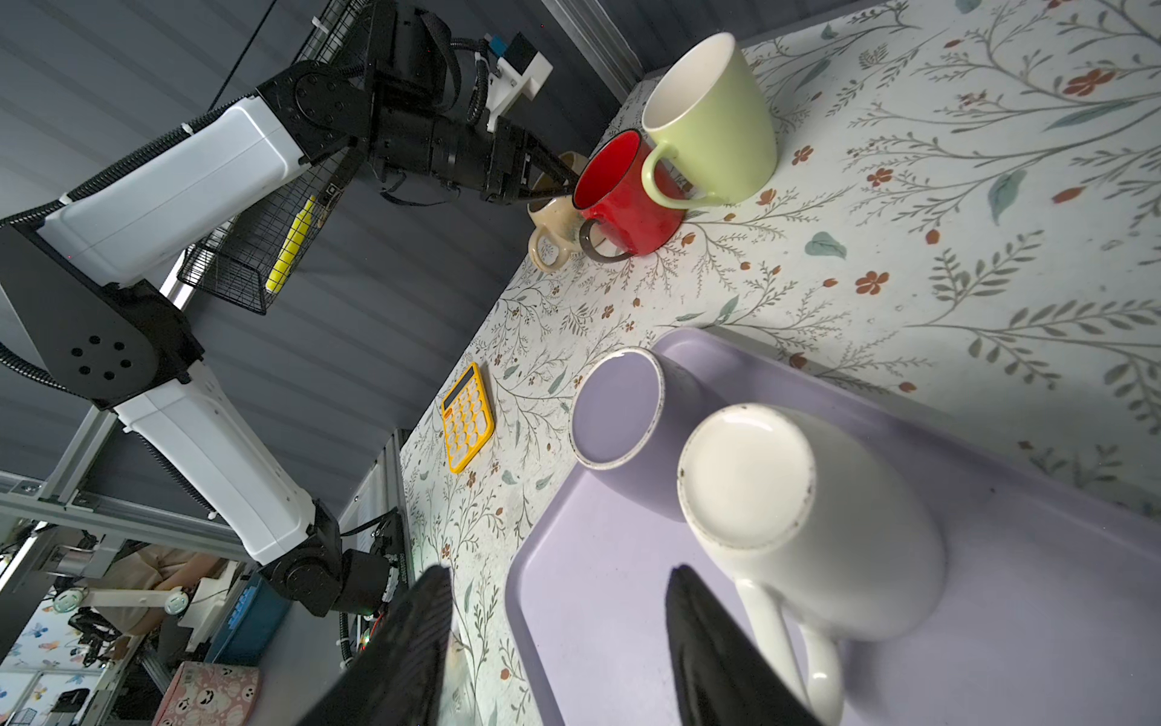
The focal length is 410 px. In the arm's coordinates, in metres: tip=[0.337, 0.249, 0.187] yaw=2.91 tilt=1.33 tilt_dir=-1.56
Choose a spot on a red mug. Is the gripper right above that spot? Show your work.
Red mug: at (610, 198)
Where the gripper would land: (807, 668)
Error right in the picture: about -0.016 m
Error up in the picture: about 0.332 m
Picture right, in the arm's axes = (cos(yaw), sin(yaw)) = (cos(2.91), sin(2.91)) = (-0.973, 0.230)
Picture up, in the arm's axes = (-sin(yaw), cos(yaw)) = (-0.230, -0.973)
Move = error right * picture right + error up * picture up = -0.016 * (-0.973, 0.230) + 0.332 * (-0.230, -0.973) = (-0.061, -0.327) m
Goal = tip + move = (0.337, 0.249) + (-0.061, -0.327) = (0.276, -0.078) m
Length of the move = sqrt((-0.061)^2 + (-0.327)^2) = 0.333 m
Lined up (within 0.02 m)? 0.333 >= 0.02, so no
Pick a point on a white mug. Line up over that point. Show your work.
White mug: at (804, 515)
Where the gripper would land: (807, 668)
Error right in the picture: about 0.041 m
Error up in the picture: about 0.025 m
Picture right, in the arm's axes = (cos(yaw), sin(yaw)) = (cos(2.91), sin(2.91)) = (-0.973, 0.230)
Picture up, in the arm's axes = (-sin(yaw), cos(yaw)) = (-0.230, -0.973)
Move = error right * picture right + error up * picture up = 0.041 * (-0.973, 0.230) + 0.025 * (-0.230, -0.973) = (-0.046, -0.015) m
Goal = tip + move = (0.337, 0.249) + (-0.046, -0.015) = (0.291, 0.234) m
Length of the move = sqrt((-0.046)^2 + (-0.015)^2) = 0.048 m
Lined up before moving (within 0.02 m)? 0.048 >= 0.02, so no
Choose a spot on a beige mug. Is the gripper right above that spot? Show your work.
Beige mug: at (554, 215)
Where the gripper would land: (807, 668)
Error right in the picture: about -0.092 m
Error up in the picture: about 0.404 m
Picture right, in the arm's axes = (cos(yaw), sin(yaw)) = (cos(2.91), sin(2.91)) = (-0.973, 0.230)
Picture up, in the arm's axes = (-sin(yaw), cos(yaw)) = (-0.230, -0.973)
Move = error right * picture right + error up * picture up = -0.092 * (-0.973, 0.230) + 0.404 * (-0.230, -0.973) = (-0.003, -0.414) m
Goal = tip + move = (0.337, 0.249) + (-0.003, -0.414) = (0.334, -0.165) m
Length of the move = sqrt((-0.003)^2 + (-0.414)^2) = 0.414 m
Lined up (within 0.02 m)? 0.414 >= 0.02, so no
